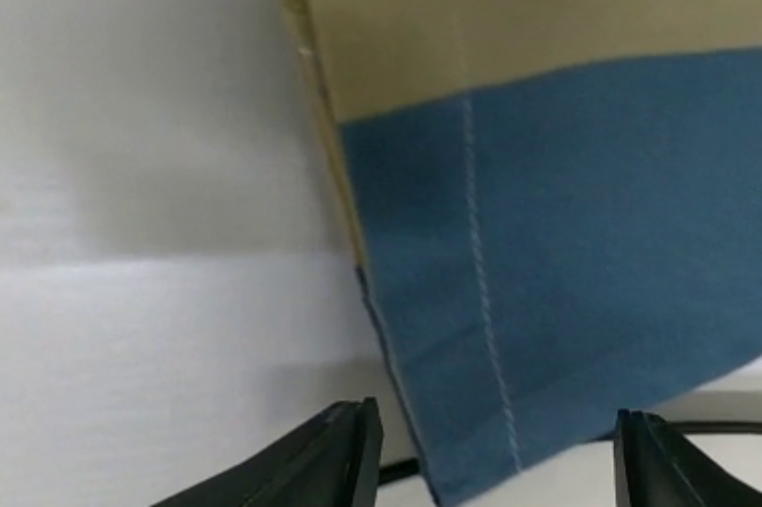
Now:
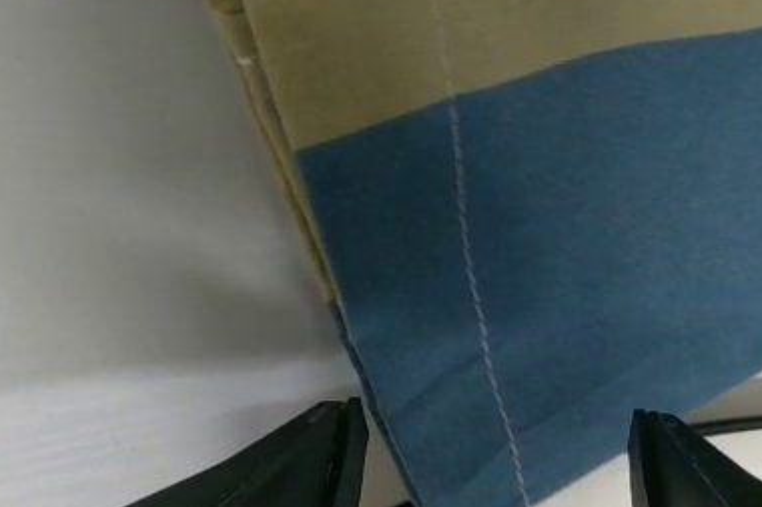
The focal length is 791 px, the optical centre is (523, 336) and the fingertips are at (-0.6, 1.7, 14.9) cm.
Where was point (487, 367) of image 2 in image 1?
[487, 336]
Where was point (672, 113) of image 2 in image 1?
[649, 121]
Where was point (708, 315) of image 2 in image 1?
[685, 310]
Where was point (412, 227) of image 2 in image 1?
[429, 201]
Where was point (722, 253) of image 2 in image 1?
[696, 253]
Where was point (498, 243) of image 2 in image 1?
[501, 225]
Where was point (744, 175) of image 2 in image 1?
[714, 182]
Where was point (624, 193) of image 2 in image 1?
[606, 187]
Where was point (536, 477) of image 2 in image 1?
[528, 444]
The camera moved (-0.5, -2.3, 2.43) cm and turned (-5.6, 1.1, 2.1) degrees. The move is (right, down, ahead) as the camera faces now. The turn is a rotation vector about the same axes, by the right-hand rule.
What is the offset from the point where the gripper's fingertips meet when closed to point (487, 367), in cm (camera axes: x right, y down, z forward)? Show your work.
In image 1: (487, 336)
Lens distortion: small
Corrected for the turn = (487, 336) rotated by (5.6, -1.1, -2.1) degrees = (470, 260)
Disparity in y = 260 − 367 = -107 px
Pixels from centre = 260 − 336 = -76 px
Depth = (focal length × move down − pixels from centre × move ahead) ÷ disparity = (791 × (-2.3) − (-76) × 2.43) ÷ (-107) = (-1819.3 − (-184.68)) ÷ (-107) = -1634.62 ÷ (-107) = 15.3 cm
Right of the camera = (x − centre x) × depth ÷ focal length = (487 − 523) × 15.3 ÷ 791 = -0.7 cm
Down from the camera = (y − centre y) × depth ÷ focal length = (367 − 336) × 15.3 ÷ 791 = 0.6 cm
Offset = (right, down, depth) − fingertips = (-0.7, 0.6, 15.3) − (-0.6, 1.7, 14.9) = (-0.1, -1.1, 0.4) cm
Would the fingertips close on that exact spot? maybe
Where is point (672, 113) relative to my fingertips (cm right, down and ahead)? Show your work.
In image 1: (649, 121)
Lens distortion: small
Corrected for the turn = (649, 121) rotated by (5.6, -1.1, -2.1) degrees = (628, 32)
Disparity in y = 32 − 113 = -81 px
Pixels from centre = 32 − 336 = -304 px
Depth = (focal length × move down − pixels from centre × move ahead) ÷ disparity = (791 × (-2.3) − (-304) × 2.43) ÷ (-81) = (-1819.3 − (-738.72)) ÷ (-81) = -1080.58 ÷ (-81) = 13.3 cm
Right of the camera = (x − centre x) × depth ÷ focal length = (672 − 523) × 13.3 ÷ 791 = 2.5 cm
Down from the camera = (y − centre y) × depth ÷ focal length = (113 − 336) × 13.3 ÷ 791 = -3.7 cm
Offset = (right, down, depth) − fingertips = (2.5, -3.7, 13.3) − (-0.6, 1.7, 14.9) = (3.1, -5.4, -1.6) cm
Would the fingertips close on that exact spot? no
